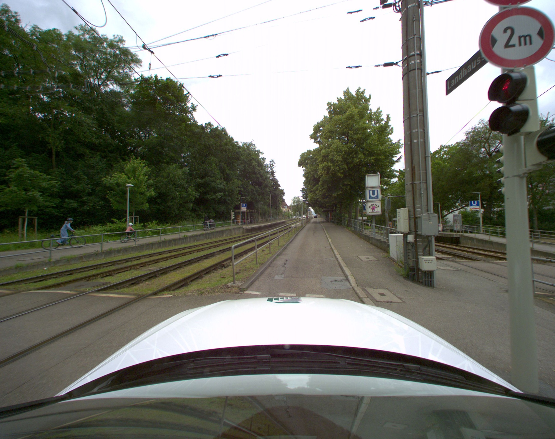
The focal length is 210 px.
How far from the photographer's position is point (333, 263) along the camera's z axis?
7065mm

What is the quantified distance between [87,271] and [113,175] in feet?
55.4

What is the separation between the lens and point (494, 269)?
8.09 metres

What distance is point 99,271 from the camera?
7.69 m

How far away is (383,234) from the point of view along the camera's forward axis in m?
8.84

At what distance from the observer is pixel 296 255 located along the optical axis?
8.64 meters

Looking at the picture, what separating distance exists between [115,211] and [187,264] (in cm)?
1773

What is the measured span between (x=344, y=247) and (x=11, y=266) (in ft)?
42.1

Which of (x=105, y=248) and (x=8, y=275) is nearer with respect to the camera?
(x=8, y=275)

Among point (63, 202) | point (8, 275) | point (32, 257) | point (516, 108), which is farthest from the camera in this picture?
point (63, 202)

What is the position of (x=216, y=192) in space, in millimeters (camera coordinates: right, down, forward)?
(-10029, -3988, 32110)

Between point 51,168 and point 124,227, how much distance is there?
13.4 meters

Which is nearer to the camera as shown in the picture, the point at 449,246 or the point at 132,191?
the point at 132,191

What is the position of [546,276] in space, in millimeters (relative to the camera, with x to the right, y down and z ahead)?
(8746, 1898, 6859)

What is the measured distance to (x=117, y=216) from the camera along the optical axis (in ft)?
69.4

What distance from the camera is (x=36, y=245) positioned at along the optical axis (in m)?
10.4

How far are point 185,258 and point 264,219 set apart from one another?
43.1 metres

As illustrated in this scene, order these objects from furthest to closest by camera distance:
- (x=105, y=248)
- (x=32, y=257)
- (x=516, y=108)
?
(x=105, y=248) > (x=32, y=257) > (x=516, y=108)

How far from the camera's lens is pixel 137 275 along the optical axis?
710cm

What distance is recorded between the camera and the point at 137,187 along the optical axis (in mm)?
18180

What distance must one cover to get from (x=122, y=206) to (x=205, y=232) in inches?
292

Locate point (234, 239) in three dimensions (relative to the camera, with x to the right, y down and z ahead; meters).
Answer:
(-5.03, 2.27, 22.37)

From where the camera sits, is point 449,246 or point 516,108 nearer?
point 516,108
